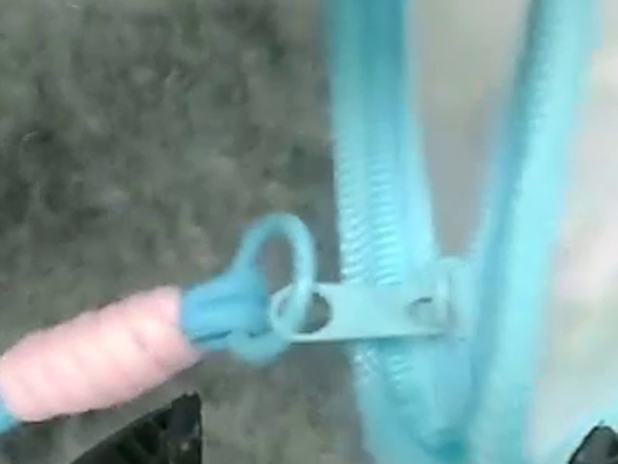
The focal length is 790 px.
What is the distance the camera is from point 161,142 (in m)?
0.178

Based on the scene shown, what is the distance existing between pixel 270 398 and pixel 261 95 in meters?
0.071

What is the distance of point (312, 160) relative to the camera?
19.3 cm

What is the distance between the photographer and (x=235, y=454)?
17.9 centimetres

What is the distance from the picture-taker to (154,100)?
0.178 metres

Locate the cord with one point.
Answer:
(214, 314)

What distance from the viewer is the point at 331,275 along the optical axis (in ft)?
0.630

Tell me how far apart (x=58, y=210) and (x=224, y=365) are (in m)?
0.051

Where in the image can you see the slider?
[370, 307]

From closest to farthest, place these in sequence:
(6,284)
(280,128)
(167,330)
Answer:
(167,330), (6,284), (280,128)

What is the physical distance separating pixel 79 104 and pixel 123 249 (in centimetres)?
3.2

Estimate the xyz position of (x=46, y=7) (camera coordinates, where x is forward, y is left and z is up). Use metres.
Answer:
(0.170, 0.056, 0.047)

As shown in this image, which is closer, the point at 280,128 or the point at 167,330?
the point at 167,330

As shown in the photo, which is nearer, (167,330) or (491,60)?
(167,330)

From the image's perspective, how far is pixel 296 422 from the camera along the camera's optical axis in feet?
0.611

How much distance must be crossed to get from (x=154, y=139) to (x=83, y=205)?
0.022 m

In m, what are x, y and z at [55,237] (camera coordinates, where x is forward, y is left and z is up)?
(0.166, 0.054, -0.001)

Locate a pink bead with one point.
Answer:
(90, 358)

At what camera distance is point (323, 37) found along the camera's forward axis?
7.72 inches

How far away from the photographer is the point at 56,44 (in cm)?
17.0
